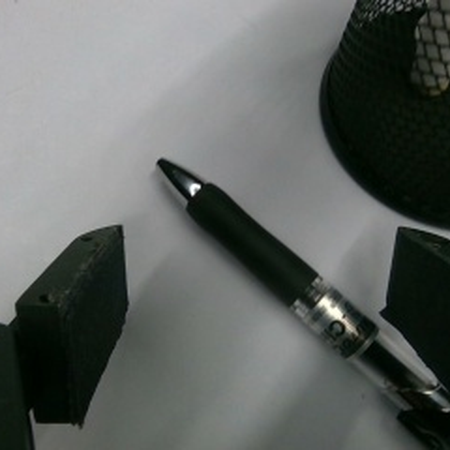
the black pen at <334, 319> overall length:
3.8 inches
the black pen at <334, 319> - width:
0.4 inches
